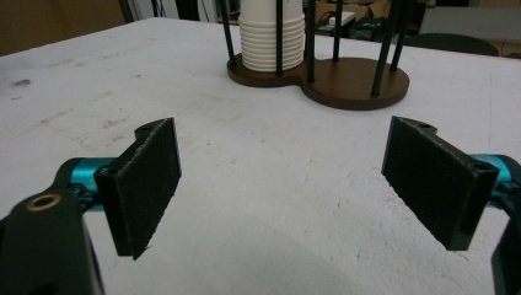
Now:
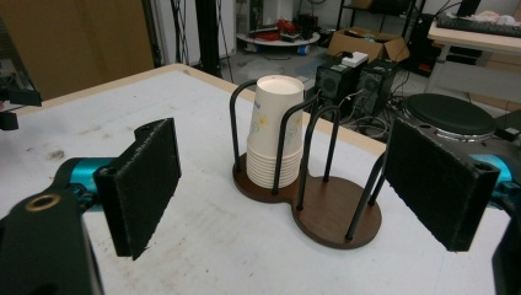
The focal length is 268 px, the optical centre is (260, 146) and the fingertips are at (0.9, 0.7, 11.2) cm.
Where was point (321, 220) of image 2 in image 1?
[338, 87]
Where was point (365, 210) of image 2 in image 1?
[387, 75]
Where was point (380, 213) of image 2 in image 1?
[405, 74]
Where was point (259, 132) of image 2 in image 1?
out of view
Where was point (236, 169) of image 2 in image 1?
[231, 63]
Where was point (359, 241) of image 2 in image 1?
[388, 96]
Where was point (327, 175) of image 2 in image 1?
[336, 56]
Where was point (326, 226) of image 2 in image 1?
[345, 90]
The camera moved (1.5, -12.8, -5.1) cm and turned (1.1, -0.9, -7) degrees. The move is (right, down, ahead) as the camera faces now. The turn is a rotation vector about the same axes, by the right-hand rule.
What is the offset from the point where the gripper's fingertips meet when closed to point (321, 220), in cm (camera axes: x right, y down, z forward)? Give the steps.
Same point in image 1: (338, 87)
Lens distortion: small
With the camera's turn undone = (338, 87) rotated by (-1.1, 0.9, 7) degrees = (349, 102)
Disparity in y = 102 - 220 = -118 px
Pixels from centre = 102 - 146 = -44 px
Depth = (focal length * move down - pixels from centre * move ahead) / disparity = (268 * (-12.8) - (-44) * (-5.1)) / (-118) = (-3430.4 - 224.4) / (-118) = -3654.8 / (-118) = 31.0 cm
Right of the camera = (x - centre x) * depth / focal length = (321 - 260) * 31.0 / 268 = 7.1 cm
Down from the camera = (y - centre y) * depth / focal length = (220 - 146) * 31.0 / 268 = 8.6 cm
Offset = (right, down, depth) - fingertips = (7.1, 8.6, 31.0) - (0.9, 0.7, 11.2) = (6.2, 7.9, 19.8) cm
Between the fingers? no
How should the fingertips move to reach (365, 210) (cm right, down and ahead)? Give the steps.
Same point in image 1: (387, 75)
Lens distortion: small
With the camera's turn undone = (387, 75) rotated by (-1.1, 0.9, 7) degrees = (399, 96)
Disparity in y = 96 - 210 = -114 px
Pixels from centre = 96 - 146 = -50 px
Depth = (focal length * move down - pixels from centre * move ahead) / disparity = (268 * (-12.8) - (-50) * (-5.1)) / (-114) = (-3430.4 - 255) / (-114) = -3685.4 / (-114) = 32.3 cm
Right of the camera = (x - centre x) * depth / focal length = (365 - 260) * 32.3 / 268 = 12.7 cm
Down from the camera = (y - centre y) * depth / focal length = (210 - 146) * 32.3 / 268 = 7.7 cm
Offset = (right, down, depth) - fingertips = (12.7, 7.7, 32.3) - (0.9, 0.7, 11.2) = (11.8, 7.0, 21.1) cm
Between the fingers? no
